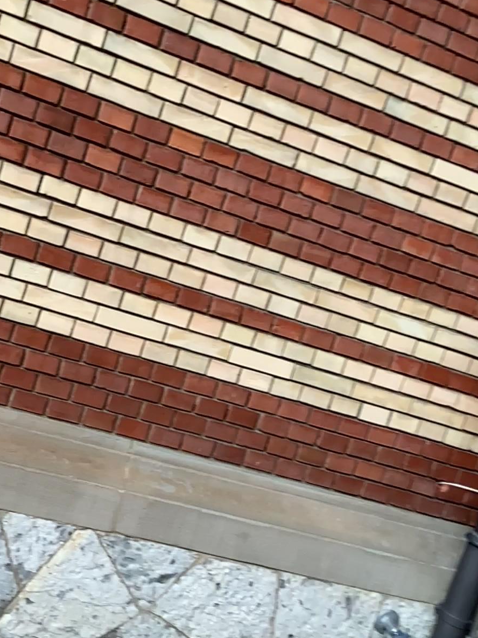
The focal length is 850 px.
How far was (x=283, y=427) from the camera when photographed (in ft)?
10.4

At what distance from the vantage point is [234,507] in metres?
3.09

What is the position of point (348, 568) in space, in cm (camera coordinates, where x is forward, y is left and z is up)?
(324, -41, -93)

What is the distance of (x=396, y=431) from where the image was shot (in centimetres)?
330

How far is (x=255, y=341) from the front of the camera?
3.05m

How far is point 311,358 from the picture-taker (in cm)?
313

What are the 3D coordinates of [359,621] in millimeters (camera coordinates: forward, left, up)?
(3302, -458, -1149)

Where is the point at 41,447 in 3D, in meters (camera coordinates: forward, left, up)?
(2.84, 0.67, -0.43)

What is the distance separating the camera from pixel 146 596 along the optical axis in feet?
9.86

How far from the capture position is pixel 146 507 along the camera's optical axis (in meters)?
2.96

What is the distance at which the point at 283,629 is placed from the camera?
3.21 metres

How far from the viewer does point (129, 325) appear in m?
2.90
